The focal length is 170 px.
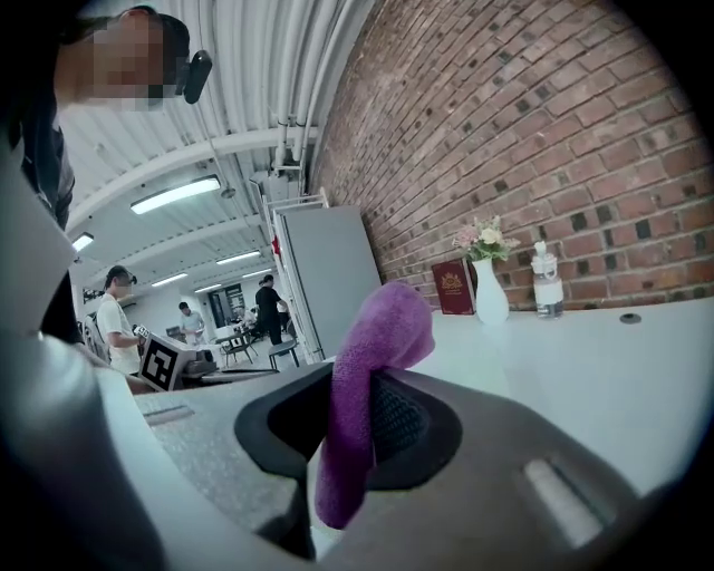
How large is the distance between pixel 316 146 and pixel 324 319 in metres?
1.92

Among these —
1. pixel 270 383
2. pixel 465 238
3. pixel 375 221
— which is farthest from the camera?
pixel 375 221

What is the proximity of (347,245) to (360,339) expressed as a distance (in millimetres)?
975

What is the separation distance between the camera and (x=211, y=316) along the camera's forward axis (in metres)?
3.50

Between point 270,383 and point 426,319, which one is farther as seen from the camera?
point 426,319

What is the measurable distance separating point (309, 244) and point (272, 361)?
1.98 metres

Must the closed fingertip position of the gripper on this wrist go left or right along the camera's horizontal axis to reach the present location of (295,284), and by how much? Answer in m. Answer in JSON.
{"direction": "left", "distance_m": 0.313}

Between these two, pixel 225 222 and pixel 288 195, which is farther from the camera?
pixel 225 222

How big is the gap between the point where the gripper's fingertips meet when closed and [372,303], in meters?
0.04

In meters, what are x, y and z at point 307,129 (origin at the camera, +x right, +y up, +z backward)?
(-0.423, 1.394, -1.216)

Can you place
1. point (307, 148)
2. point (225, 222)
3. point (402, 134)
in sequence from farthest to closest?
point (225, 222) > point (307, 148) > point (402, 134)

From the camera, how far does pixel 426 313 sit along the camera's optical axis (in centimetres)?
11.8

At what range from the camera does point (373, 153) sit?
0.87 metres

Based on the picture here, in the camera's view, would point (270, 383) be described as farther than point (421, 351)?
No

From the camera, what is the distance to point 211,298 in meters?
3.39

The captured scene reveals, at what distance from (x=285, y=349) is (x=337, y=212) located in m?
1.86

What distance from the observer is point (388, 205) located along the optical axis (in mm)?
912

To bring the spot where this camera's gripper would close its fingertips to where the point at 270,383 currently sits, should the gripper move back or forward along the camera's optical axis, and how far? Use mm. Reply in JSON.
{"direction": "back", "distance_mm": 39}

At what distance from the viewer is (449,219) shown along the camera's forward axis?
0.60 metres

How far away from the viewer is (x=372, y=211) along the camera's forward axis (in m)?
1.08

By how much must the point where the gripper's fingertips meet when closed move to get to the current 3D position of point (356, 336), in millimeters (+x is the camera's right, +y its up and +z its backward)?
(9, 20, 8)

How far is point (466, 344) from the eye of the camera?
39.7 centimetres

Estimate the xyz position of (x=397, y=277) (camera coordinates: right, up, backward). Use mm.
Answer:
(276, 24, -1030)

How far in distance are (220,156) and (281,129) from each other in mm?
1001

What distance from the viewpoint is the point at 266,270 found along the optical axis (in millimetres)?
4032

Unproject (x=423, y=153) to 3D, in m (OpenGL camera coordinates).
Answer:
(0.300, 0.549, -0.592)

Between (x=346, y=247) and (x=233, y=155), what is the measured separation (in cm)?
201.3
